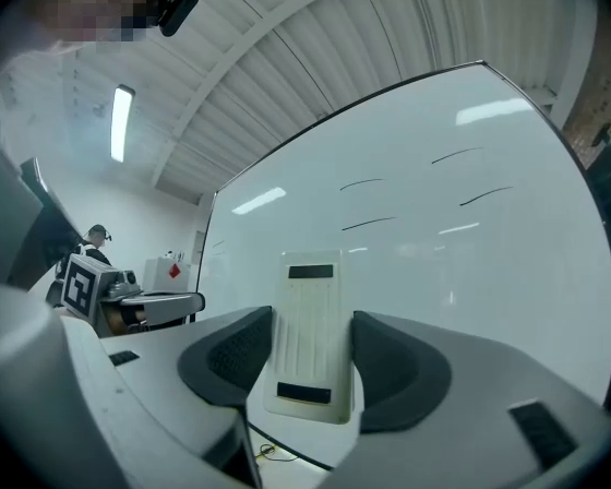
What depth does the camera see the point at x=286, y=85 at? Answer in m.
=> Around 1.044m.
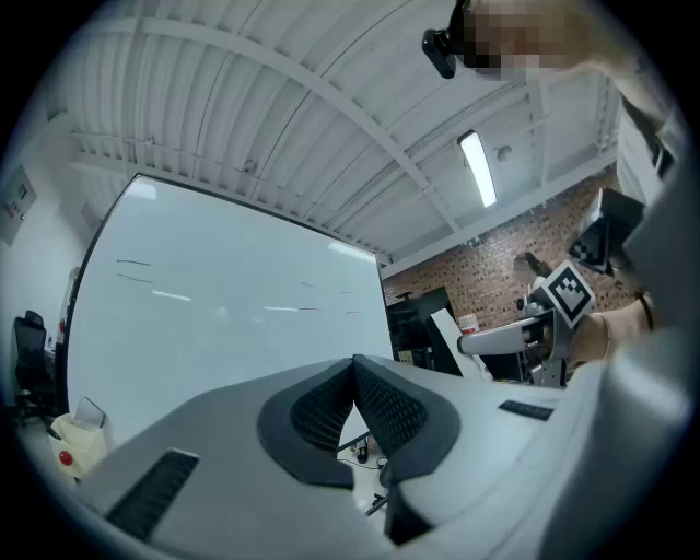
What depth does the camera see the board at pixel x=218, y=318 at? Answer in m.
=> Around 0.352m.
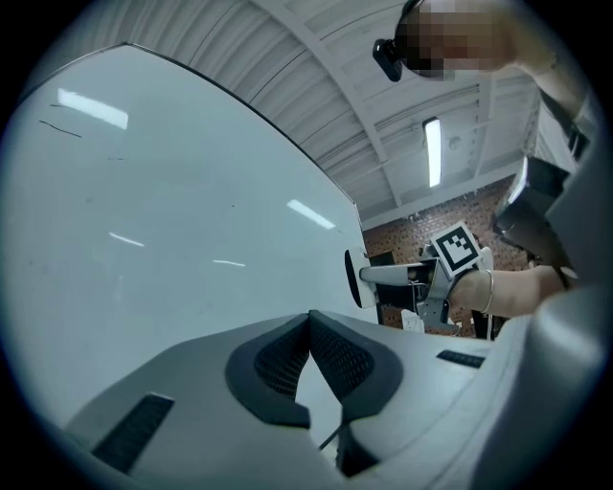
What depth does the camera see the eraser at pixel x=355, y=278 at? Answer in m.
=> Around 0.235m.
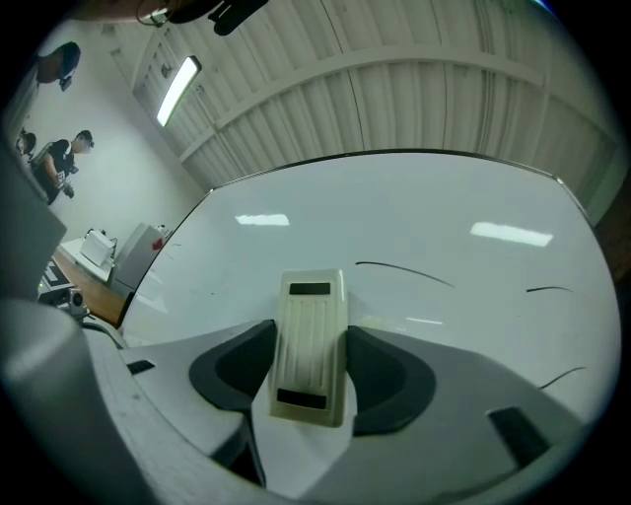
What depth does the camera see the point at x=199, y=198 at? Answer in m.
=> Around 2.124m.
